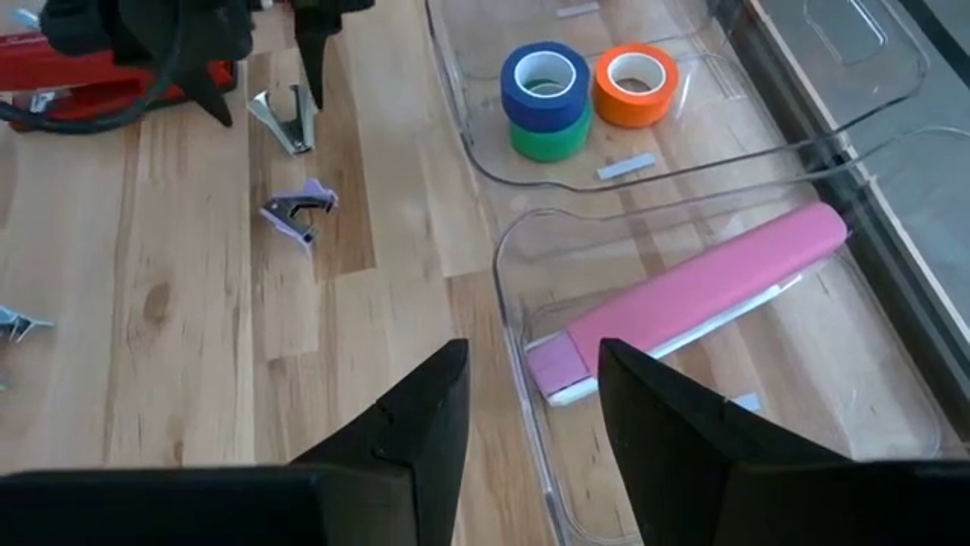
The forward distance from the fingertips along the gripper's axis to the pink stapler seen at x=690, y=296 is 5 in.
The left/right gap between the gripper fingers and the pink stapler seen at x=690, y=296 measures 3 in right.
